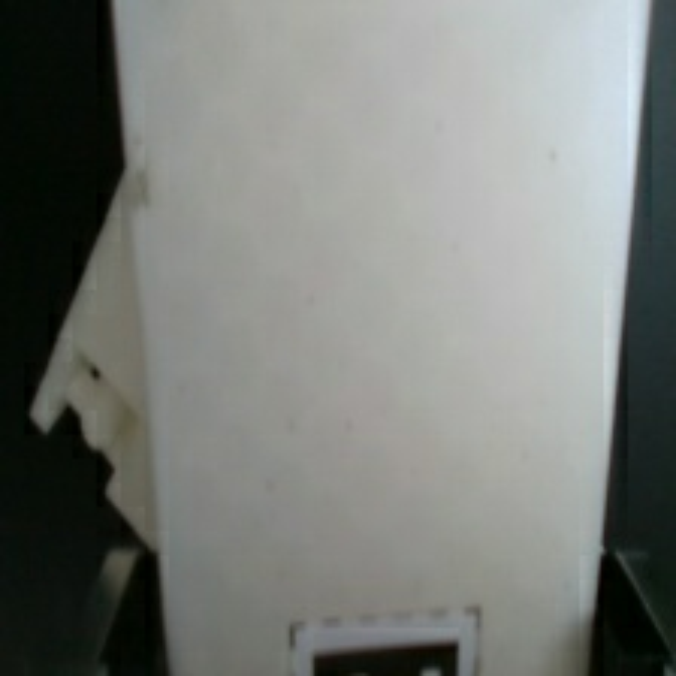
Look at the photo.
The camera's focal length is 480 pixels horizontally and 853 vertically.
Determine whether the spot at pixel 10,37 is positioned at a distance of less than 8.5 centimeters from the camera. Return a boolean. False
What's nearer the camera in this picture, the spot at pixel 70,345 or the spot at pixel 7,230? The spot at pixel 70,345.
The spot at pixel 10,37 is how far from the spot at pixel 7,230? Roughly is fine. 5 centimeters.
